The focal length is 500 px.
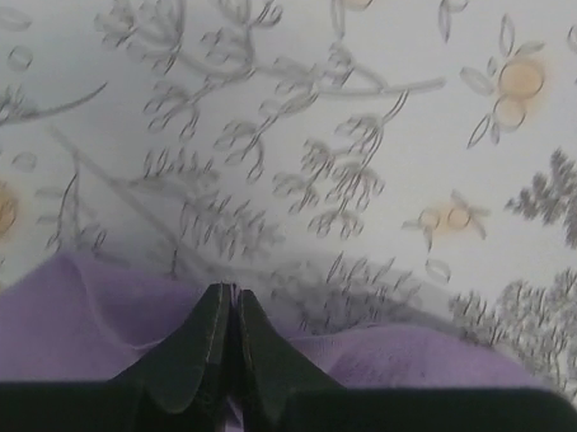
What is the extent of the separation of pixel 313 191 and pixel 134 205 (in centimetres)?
5.5

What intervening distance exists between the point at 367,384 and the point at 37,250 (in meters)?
0.113

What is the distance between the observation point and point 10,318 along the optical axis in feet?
0.488

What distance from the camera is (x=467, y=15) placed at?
0.150 m

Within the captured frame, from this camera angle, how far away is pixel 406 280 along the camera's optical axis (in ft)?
0.524

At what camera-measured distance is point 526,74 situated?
15.3cm

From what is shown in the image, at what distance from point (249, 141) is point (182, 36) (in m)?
0.036

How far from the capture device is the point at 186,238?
0.502 ft

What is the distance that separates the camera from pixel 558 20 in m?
0.152

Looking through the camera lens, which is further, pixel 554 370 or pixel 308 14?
pixel 554 370

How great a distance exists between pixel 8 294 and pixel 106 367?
4.0 centimetres

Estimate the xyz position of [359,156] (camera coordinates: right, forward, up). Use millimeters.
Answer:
(21, 153, 17)

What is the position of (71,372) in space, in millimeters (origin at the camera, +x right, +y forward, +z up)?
(-68, 149, -50)

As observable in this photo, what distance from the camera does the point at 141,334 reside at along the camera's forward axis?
15.1 cm

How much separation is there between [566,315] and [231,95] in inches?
4.94

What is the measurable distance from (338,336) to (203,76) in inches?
3.52

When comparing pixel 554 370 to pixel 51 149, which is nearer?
pixel 51 149

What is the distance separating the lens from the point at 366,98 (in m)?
0.151

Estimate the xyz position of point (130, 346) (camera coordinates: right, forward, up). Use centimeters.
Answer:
(-4.9, 15.0, -4.1)

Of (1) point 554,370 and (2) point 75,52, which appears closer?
(2) point 75,52

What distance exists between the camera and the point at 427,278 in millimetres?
160
